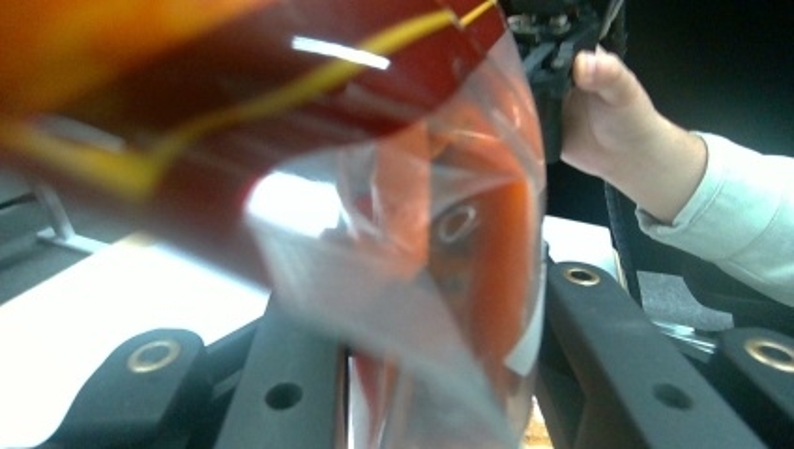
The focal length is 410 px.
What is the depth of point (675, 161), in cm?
31.9
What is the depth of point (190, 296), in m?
0.40
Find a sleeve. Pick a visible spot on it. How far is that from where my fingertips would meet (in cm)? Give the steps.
Where the fingertips would meet: pixel (414, 206), depth ≈ 10.8 cm
Sleeve: pixel (731, 227), depth ≈ 33.1 cm
Ahead = object depth - fingertip depth = 33.1 - 10.8 = 22.3 cm
Right of the fingertips ≈ 27.0 cm
Down from the fingertips ≈ 0.7 cm
Distance = √(ahead² + right² + down²) = √(22.3² + 27.0² + 0.7²) = 35.0 cm
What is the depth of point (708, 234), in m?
0.34
